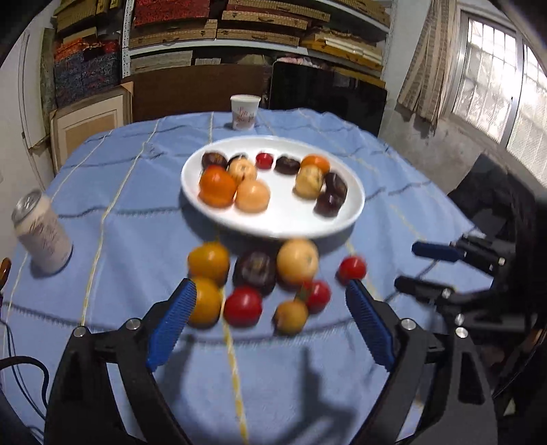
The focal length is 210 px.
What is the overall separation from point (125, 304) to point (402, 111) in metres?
1.926

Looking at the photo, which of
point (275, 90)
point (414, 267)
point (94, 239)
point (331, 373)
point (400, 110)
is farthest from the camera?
point (400, 110)

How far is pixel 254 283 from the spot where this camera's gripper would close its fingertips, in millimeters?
51

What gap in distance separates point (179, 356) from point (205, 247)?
9.8 centimetres

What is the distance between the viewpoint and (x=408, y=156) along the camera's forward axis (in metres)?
1.364

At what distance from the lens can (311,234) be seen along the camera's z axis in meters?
0.199

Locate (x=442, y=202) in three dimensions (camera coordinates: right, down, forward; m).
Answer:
(0.387, -0.052, 0.356)

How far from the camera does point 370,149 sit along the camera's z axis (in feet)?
1.646

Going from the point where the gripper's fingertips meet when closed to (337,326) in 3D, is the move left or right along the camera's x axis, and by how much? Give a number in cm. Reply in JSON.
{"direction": "right", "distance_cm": 6.2}

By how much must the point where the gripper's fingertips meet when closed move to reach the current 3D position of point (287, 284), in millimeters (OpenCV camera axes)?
(17, 23, 71)

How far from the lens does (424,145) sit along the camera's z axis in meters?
1.192

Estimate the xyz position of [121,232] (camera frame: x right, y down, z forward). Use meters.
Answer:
(-0.181, 0.008, 0.210)

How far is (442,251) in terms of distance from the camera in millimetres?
159

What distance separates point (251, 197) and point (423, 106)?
5.054 ft

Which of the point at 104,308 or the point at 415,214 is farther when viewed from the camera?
the point at 415,214

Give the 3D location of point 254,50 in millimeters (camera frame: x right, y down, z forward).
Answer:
(-102, -1140, 1018)

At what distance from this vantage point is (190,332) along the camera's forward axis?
0.152m

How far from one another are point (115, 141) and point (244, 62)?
3.593 ft

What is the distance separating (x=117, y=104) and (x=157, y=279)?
1.262 meters

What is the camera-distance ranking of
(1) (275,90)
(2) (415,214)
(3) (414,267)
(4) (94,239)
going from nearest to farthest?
1. (4) (94,239)
2. (3) (414,267)
3. (2) (415,214)
4. (1) (275,90)

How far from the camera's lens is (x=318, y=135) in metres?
0.524

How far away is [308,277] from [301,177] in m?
0.145

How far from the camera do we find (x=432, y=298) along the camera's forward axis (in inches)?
4.61

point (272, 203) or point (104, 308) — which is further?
point (272, 203)

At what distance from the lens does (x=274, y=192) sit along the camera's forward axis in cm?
29.5

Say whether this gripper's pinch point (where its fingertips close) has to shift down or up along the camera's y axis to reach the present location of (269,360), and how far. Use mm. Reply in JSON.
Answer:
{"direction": "down", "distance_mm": 74}

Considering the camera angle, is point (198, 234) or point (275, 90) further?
point (275, 90)
